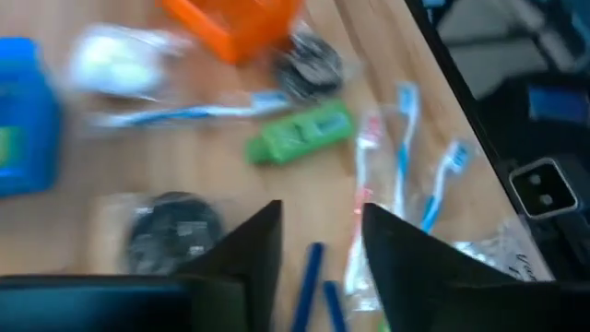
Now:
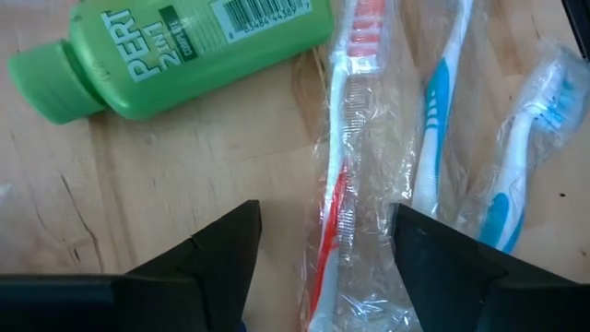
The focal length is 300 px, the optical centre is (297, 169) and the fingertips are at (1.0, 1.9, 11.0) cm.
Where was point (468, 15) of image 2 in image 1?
[413, 125]
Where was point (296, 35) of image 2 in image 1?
[341, 133]
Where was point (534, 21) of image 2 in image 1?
[449, 122]
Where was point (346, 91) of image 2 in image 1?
[365, 155]
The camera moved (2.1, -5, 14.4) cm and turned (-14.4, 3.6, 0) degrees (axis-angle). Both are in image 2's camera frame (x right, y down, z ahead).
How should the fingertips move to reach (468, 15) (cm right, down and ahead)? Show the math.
Same point in image 1: (413, 125)
Lens distortion: small
Corrected for the turn = (413, 125) rotated by (14.4, -3.6, 0) degrees = (399, 45)
Parallax in x = 399 - 468 = -69 px
Pixels from centre = 399 - 297 = 102 px
Depth = (focal length * move right - pixels from centre * move ahead) / parallax = (300 * 2.1 - 102 * 14.4) / (-69) = (630 - 1468.8) / (-69) = -838.8 / (-69) = 12.2 cm
Right of the camera ≈ 7.1 cm
Down from the camera ≈ -6.4 cm
From the fingertips = (right, down, depth) - fingertips = (7.1, -6.4, 12.2) - (1.0, 1.9, 11.0) = (6.1, -8.3, 1.2) cm
Between the fingers? no
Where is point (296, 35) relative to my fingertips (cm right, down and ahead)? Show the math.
Same point in image 1: (341, 133)
Lens distortion: small, but the shift is too small to rely on once the turn is undone
Depth by eye ≈ 9.6 cm
Right of the camera = (x - centre x) * depth / focal length = (296 - 297) * 9.6 / 300 = 0.0 cm
Down from the camera = (y - centre y) * depth / focal length = (35 - 169) * 9.6 / 300 = -4.3 cm
From the fingertips = (right, down, depth) - fingertips = (0.0, -4.3, 9.6) - (1.0, 1.9, 11.0) = (-1.0, -6.2, -1.4) cm
Between the fingers? no
